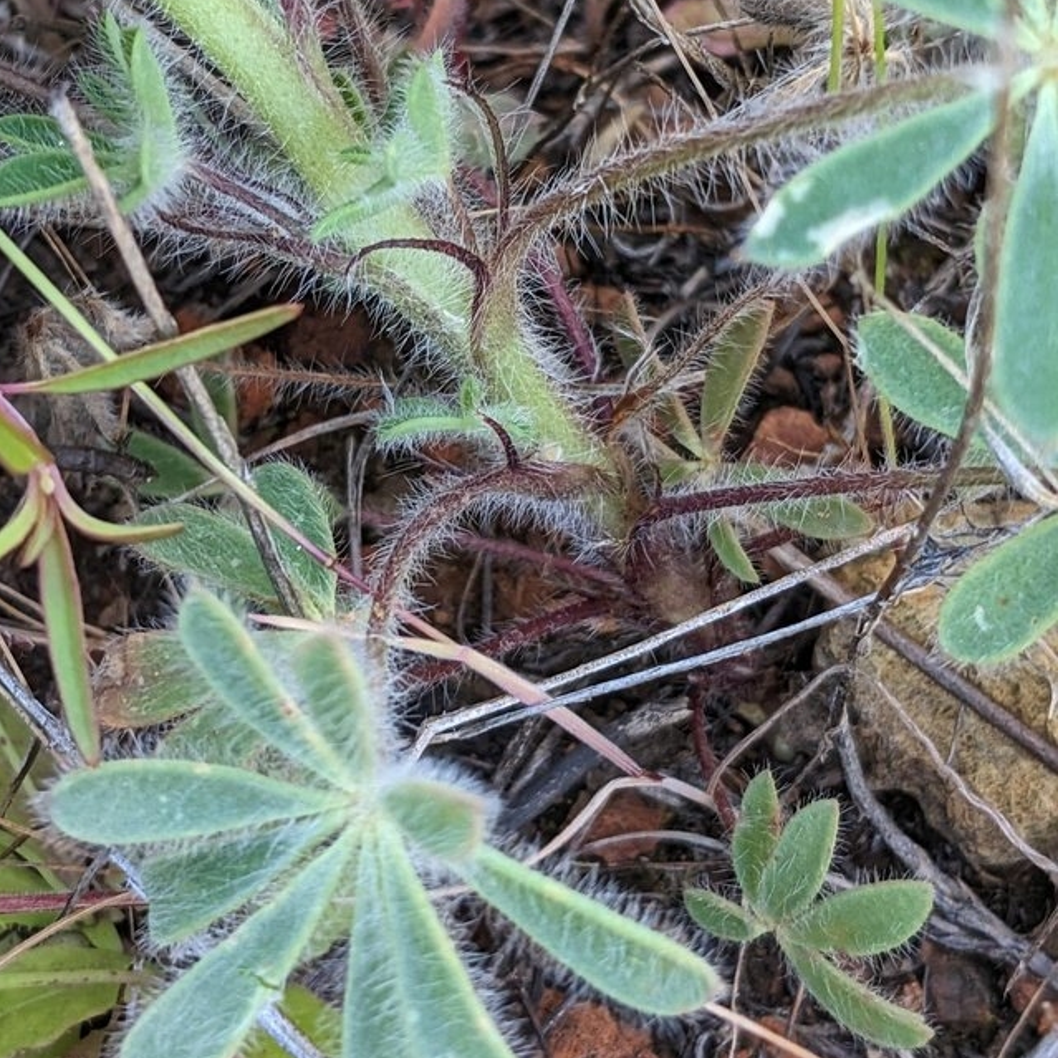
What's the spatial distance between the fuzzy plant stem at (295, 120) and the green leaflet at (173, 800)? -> 0.042 meters
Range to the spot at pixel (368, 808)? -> 0.111 meters
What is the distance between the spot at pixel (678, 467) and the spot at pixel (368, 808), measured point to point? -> 0.039 meters
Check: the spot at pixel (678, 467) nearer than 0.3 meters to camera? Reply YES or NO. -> YES
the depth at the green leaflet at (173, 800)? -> 0.112 meters
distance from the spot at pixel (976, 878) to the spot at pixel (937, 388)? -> 0.040 meters
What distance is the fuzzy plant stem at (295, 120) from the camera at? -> 0.130 meters
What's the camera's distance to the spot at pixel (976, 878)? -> 0.142 meters
